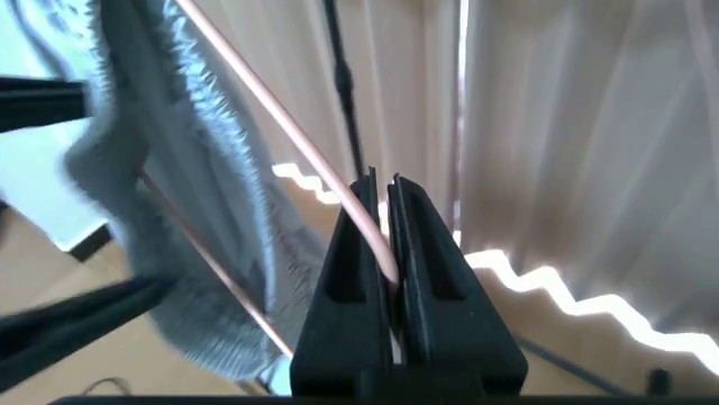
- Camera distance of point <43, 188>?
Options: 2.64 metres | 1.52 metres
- 1.52 metres
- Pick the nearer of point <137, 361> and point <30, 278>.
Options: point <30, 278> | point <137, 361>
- point <137, 361>
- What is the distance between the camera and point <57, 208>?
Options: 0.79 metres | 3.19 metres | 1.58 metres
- 1.58 metres
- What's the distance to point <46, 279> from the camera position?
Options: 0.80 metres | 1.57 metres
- 1.57 metres
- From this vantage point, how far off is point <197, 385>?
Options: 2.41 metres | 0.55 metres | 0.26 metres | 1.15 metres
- 1.15 metres
